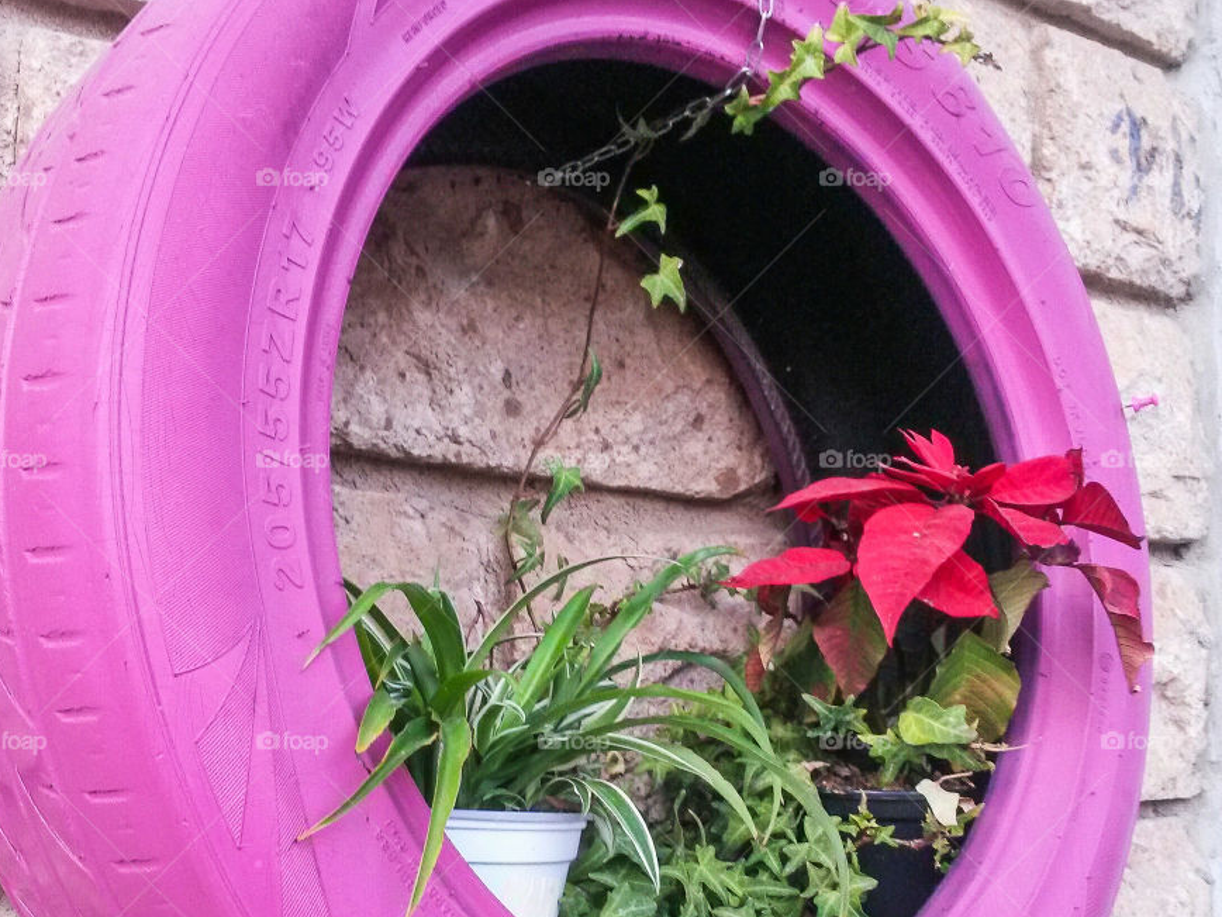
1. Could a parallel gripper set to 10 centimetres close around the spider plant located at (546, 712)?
no
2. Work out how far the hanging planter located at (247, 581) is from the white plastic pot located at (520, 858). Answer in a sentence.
They're about 21 centimetres apart.
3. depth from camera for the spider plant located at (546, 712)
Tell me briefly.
Approximately 93 centimetres.
